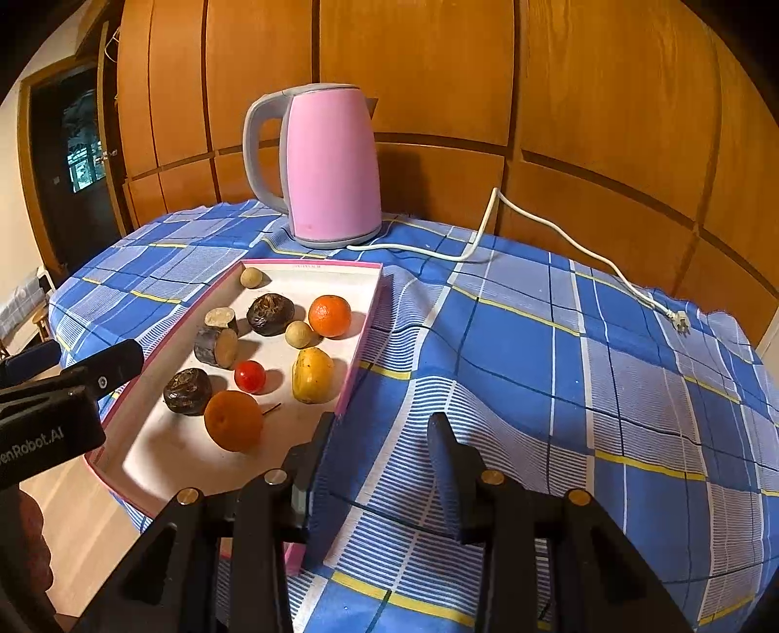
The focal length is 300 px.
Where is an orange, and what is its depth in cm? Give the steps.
Location: (328, 313)
Opposite edges: (308, 316), (351, 316)
Apparent span = 351 − 308 = 43 px
Actual span ≈ 3.8 cm
Distance from the camera = focal length × actual span / apparent span = 300 × 3.8 / 43 = 26.5 cm
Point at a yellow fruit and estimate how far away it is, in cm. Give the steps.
Location: (312, 370)
Opposite edges: (313, 347), (313, 403)
Apparent span = 403 − 347 = 56 px
Actual span ≈ 4.2 cm
Distance from the camera = focal length × actual span / apparent span = 300 × 4.2 / 56 = 22.5 cm
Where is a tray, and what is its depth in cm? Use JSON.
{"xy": [155, 451], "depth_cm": 17.4}
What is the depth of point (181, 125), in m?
0.585
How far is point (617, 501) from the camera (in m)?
0.150
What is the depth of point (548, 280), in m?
0.381
